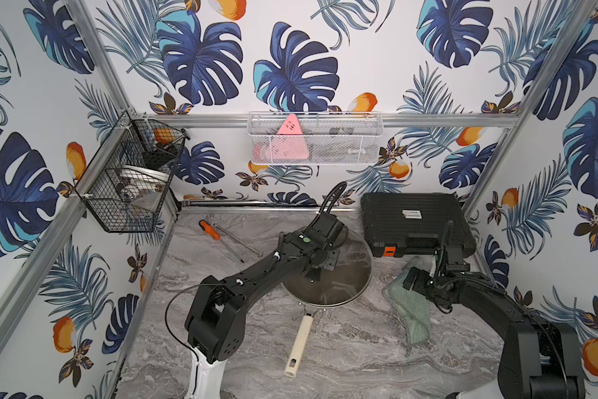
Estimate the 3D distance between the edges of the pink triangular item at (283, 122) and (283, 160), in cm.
10.7
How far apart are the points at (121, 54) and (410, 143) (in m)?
0.89
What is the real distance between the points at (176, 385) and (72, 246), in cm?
43.9
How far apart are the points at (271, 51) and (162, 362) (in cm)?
89.9
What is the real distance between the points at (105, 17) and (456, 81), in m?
0.93
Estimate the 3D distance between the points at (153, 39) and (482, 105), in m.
0.95
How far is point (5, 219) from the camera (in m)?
0.56
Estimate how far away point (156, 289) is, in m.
1.01
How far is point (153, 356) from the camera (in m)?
0.87
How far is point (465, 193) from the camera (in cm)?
121.9
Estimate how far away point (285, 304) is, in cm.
97.9
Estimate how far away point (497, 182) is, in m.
1.10
